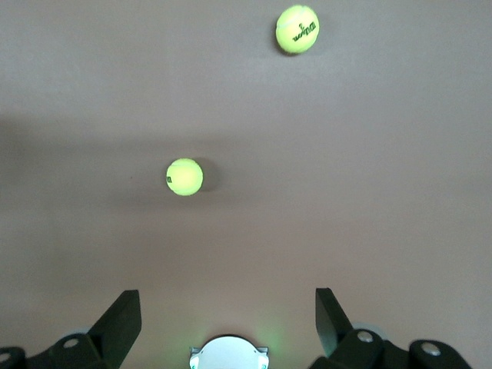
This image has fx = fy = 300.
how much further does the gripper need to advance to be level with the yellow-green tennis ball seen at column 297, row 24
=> 321 mm.
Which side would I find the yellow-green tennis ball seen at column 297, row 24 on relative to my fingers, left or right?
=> Right.
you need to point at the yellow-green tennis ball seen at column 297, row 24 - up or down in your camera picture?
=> Up.
